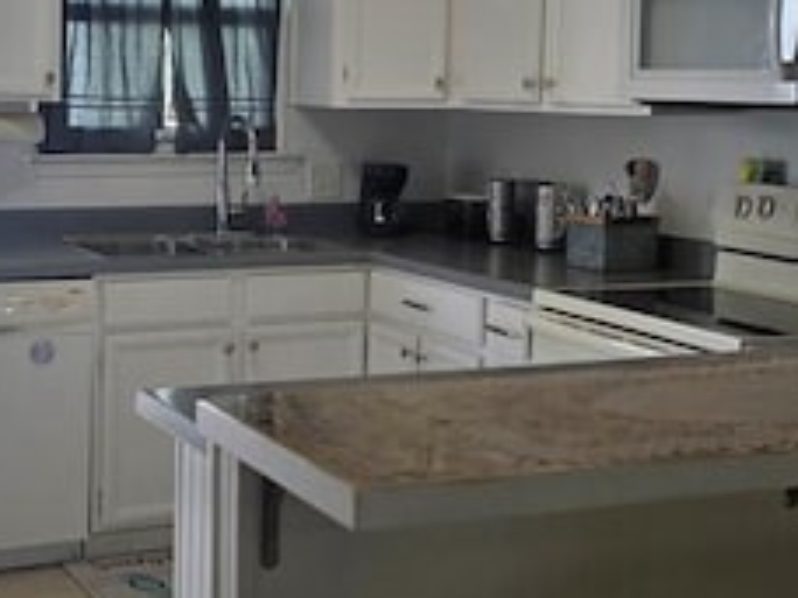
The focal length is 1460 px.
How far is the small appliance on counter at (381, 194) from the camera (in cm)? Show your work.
Edges: (385, 161), (381, 235)
Physical span ≈ 24.6 cm
Span in pixels = √((385 - 381)² + (235 - 161)²) = 74 px
Distance from the camera = focal length · physical span / span in pixels = 1460 · 24.6 / 74 = 485.4 cm
